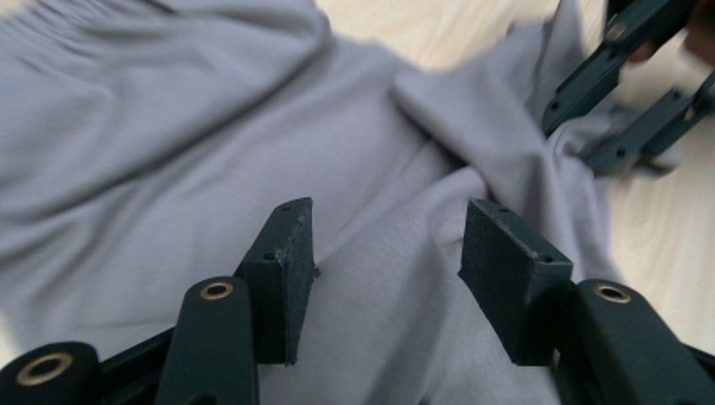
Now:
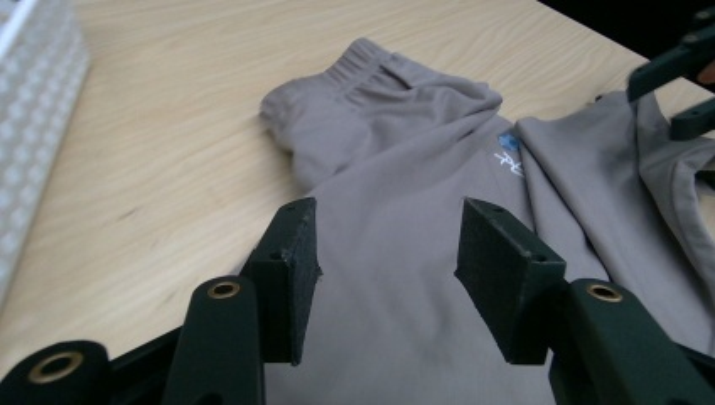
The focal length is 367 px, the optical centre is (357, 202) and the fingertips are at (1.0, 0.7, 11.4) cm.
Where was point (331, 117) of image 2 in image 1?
[33, 91]
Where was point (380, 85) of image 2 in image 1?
[121, 15]
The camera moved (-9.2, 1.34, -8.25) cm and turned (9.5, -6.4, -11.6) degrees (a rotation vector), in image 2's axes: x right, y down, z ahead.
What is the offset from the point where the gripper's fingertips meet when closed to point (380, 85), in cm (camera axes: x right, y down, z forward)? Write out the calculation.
In image 1: (121, 15)
Lens distortion: small
Corrected for the turn = (121, 15) rotated by (-9.5, 6.4, 11.6) degrees = (220, 60)
Disparity in x = 220 - 380 = -160 px
Pixels from centre = 220 - 357 = -137 px
Depth = (focal length × move right - pixels from centre × move ahead) / disparity = (367 × (-9.2) - (-137) × (-8.25)) / (-160) = (-3376.4 - 1130.25) / (-160) = -4506.65 / (-160) = 28.2 cm
Right of the camera = (x - centre x) × depth / focal length = (380 - 357) × 28.2 / 367 = 1.8 cm
Down from the camera = (y - centre y) × depth / focal length = (85 - 202) × 28.2 / 367 = -9.0 cm
From the fingertips = (right, down, depth) - fingertips = (1.8, -9.0, 28.2) - (1.0, 0.7, 11.4) = (0.8, -9.7, 16.8) cm
Would the fingertips close on that exact spot? no
